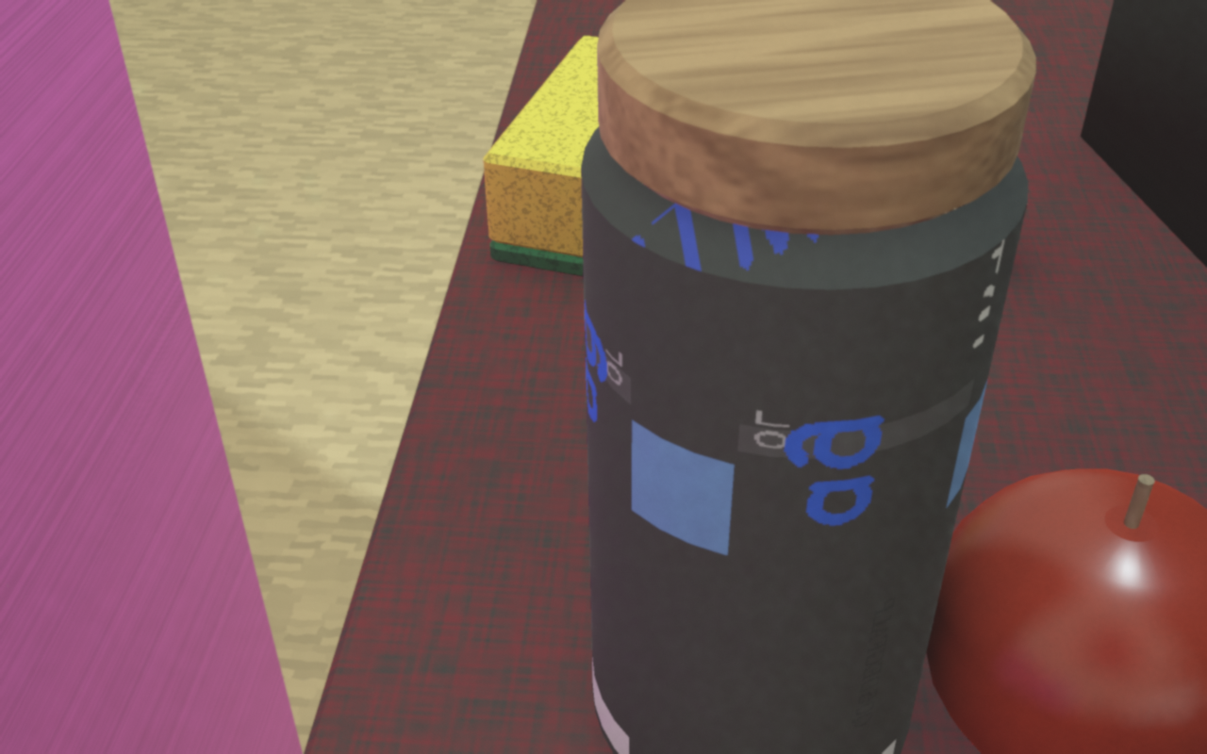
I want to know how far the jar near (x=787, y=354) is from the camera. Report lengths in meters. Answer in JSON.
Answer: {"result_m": 0.164}
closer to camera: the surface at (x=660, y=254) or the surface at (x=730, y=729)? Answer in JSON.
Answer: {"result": "surface at (x=660, y=254)"}
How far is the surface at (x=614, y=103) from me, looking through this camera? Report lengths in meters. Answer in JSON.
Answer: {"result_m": 0.163}
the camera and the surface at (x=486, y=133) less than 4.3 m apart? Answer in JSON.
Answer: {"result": true}
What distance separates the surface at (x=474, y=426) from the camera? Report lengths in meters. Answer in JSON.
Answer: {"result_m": 0.325}
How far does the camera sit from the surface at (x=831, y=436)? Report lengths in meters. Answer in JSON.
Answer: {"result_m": 0.172}
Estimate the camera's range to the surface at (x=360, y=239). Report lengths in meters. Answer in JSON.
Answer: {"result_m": 2.001}
